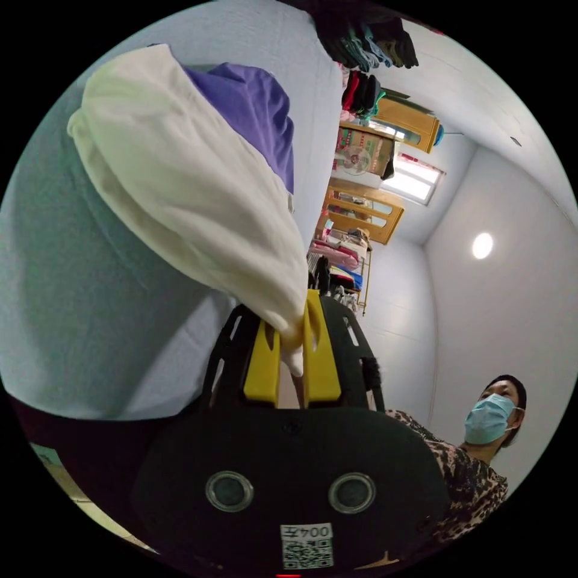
<question>What is the depth separation between point (x=333, y=260) and point (x=404, y=297), the farther of the two?</question>
<answer>about 0.54 m</answer>
<question>If I'm looking through this camera, how far away is point (x=428, y=349)?</question>
<answer>about 2.57 m</answer>
<question>is point (x=344, y=365) closer than 0.032 m to the camera</question>
<answer>nope</answer>
